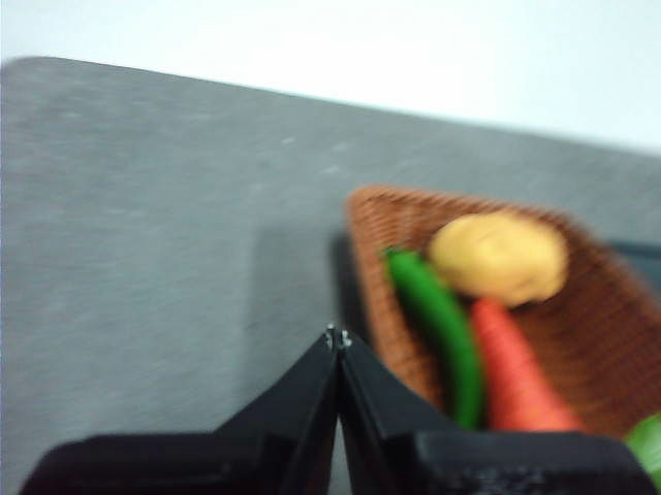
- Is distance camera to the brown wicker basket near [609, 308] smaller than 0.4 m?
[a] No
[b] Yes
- b
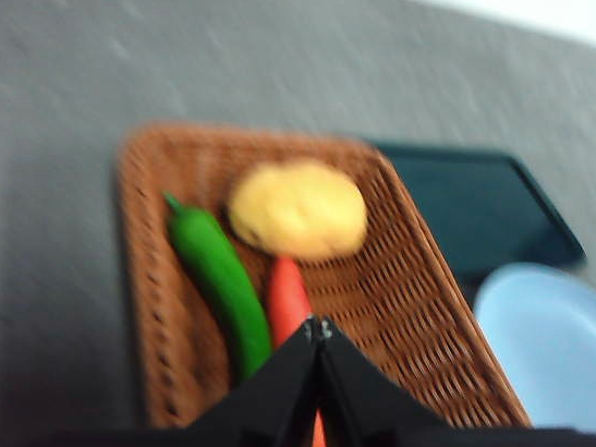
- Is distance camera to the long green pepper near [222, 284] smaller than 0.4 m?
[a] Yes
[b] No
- a
